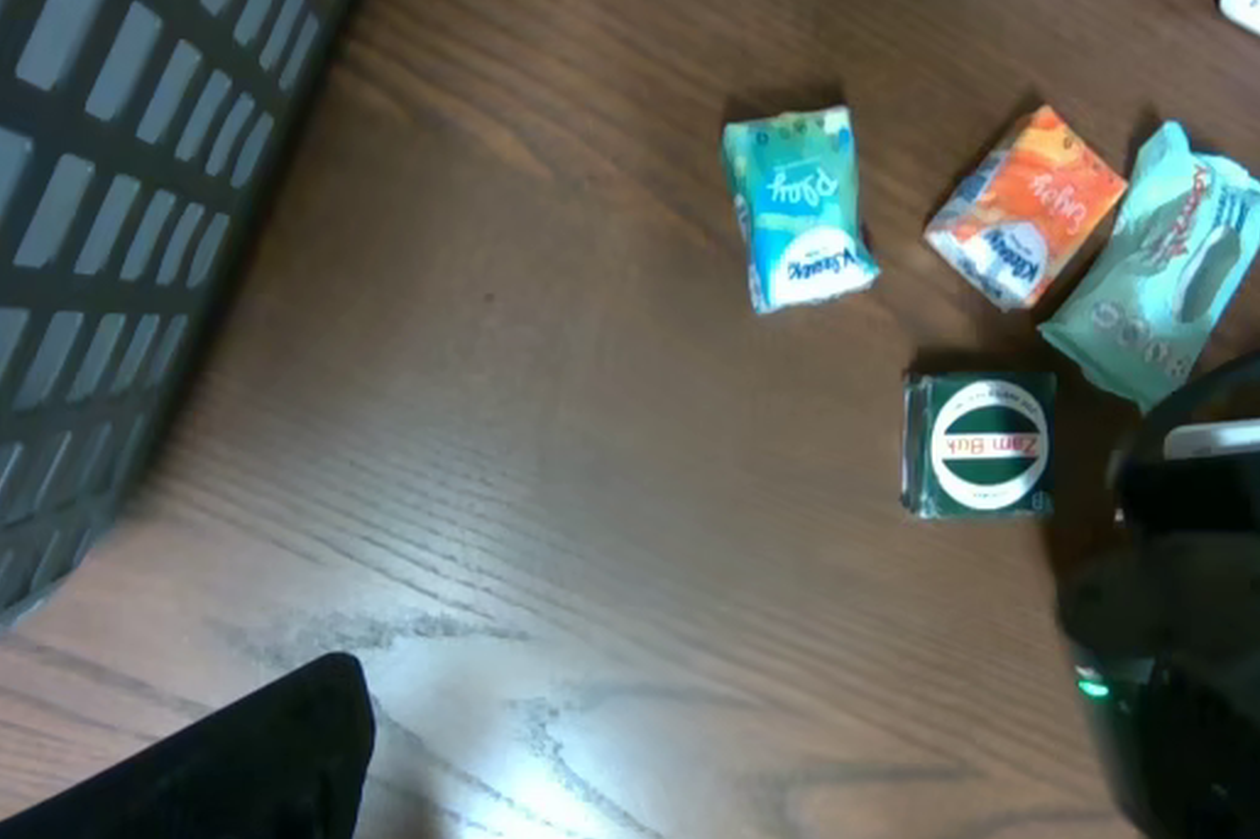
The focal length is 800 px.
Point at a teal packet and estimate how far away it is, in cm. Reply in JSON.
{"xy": [1136, 321], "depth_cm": 34.1}
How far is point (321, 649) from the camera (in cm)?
32.2
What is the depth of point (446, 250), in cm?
32.1
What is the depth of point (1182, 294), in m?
0.34
